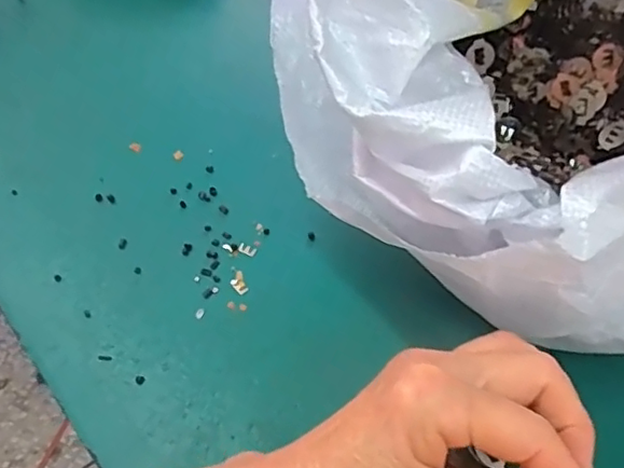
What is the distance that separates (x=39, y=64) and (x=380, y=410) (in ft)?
1.281

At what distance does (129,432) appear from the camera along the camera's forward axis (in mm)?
295

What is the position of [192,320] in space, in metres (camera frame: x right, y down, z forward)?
(-0.066, 0.049, 0.335)

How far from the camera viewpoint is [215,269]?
0.355 metres

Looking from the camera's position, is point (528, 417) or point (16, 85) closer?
point (528, 417)

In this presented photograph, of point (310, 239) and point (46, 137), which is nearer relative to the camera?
point (310, 239)

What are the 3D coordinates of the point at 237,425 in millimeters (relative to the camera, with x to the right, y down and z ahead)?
(-38, 97, 300)

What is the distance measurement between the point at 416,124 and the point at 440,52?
6.3cm

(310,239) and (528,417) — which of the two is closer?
(528,417)

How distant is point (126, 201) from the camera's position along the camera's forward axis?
38.7 centimetres

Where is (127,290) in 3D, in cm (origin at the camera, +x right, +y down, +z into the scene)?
(-10.6, 3.3, 34.8)

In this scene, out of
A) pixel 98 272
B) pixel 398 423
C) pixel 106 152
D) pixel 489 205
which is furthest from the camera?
pixel 106 152

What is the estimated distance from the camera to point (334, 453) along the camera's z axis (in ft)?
0.699

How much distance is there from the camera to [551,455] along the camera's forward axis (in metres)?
0.203

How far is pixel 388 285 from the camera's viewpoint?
13.52 inches

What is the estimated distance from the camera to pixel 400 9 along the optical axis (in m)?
0.284

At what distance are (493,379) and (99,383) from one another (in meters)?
0.198

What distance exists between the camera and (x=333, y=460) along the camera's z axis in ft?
0.692

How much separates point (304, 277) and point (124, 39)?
0.872 feet

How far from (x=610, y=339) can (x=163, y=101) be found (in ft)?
1.059

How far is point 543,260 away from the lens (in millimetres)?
231

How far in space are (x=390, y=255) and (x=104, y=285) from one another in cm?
16.5

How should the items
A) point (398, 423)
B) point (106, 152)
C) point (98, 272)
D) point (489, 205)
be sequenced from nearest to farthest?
point (398, 423) → point (489, 205) → point (98, 272) → point (106, 152)
